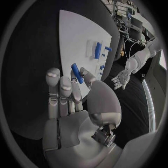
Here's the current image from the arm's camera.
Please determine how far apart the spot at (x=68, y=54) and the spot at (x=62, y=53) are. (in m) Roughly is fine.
Straight line: 0.02 metres.
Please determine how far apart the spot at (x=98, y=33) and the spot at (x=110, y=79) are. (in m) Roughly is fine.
Straight line: 1.35 metres.
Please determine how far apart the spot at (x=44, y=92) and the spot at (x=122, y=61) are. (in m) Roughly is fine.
Straight line: 3.35 metres.
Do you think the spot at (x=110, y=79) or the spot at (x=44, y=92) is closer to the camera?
The spot at (x=44, y=92).
